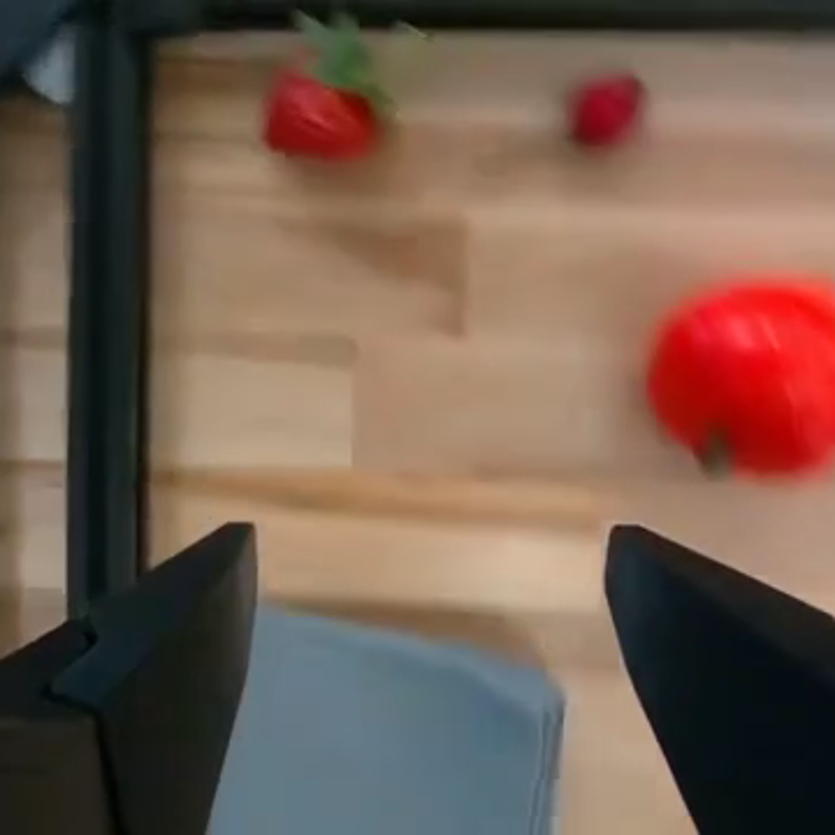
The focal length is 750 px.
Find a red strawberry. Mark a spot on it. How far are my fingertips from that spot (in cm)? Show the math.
Where the fingertips would meet: pixel (435, 557), depth ≈ 11.0 cm
Red strawberry: pixel (608, 96), depth ≈ 22.6 cm
Forward = object depth - fingertip depth = 22.6 - 11.0 = 11.6 cm
Right of the fingertips ≈ 6.4 cm
Down from the fingertips ≈ -11.9 cm
Distance = sqrt(forward^2 + right^2 + down^2) = sqrt(11.6^2 + 6.4^2 + (-11.9)^2) = 17.8 cm
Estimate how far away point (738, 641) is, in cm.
7.5
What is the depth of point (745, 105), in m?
0.235
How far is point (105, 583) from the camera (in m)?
0.235
